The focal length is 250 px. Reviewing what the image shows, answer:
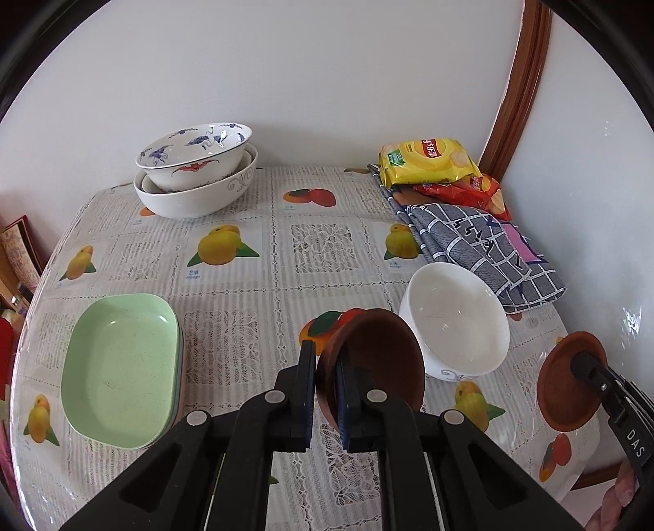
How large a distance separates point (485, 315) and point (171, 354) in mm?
318

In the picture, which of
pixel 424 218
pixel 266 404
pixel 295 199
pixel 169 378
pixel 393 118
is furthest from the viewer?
pixel 393 118

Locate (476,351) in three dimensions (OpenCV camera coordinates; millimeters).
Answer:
(171, 75, 236)

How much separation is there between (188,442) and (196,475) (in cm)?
1.0

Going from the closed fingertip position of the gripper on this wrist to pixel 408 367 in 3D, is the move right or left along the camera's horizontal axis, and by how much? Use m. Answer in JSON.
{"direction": "right", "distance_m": 0.048}

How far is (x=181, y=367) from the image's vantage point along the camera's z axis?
17.1 centimetres

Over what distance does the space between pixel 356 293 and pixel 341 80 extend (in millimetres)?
395

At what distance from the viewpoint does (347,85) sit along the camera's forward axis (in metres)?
0.361

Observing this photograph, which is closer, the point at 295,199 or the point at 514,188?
the point at 295,199

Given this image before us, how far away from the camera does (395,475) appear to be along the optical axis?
4.4cm

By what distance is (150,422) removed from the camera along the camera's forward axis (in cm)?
15.5

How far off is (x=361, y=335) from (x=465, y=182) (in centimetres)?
44.5

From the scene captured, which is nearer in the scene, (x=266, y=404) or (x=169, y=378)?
(x=266, y=404)

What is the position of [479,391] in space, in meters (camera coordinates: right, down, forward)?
(0.172, 0.118, 0.220)

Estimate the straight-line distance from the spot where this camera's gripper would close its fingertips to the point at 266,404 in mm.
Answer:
62

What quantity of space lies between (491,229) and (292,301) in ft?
1.104

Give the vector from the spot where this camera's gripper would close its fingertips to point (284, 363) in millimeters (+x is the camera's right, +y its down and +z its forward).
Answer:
(-35, 38, 91)

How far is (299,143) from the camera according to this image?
43.8 cm

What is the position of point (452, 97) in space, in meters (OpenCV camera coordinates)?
(0.291, -0.420, 0.392)

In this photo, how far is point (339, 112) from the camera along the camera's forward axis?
40.4cm

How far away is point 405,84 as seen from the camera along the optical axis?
0.369 m

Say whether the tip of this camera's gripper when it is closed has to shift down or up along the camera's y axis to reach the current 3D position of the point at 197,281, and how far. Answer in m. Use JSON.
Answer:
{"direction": "up", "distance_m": 0.038}

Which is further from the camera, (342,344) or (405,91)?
(405,91)

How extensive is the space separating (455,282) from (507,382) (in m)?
0.145

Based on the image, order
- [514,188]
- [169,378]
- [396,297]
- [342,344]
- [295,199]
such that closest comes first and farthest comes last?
1. [342,344]
2. [169,378]
3. [396,297]
4. [295,199]
5. [514,188]

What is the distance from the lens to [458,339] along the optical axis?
10.05 inches

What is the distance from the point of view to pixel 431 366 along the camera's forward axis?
18.8 cm
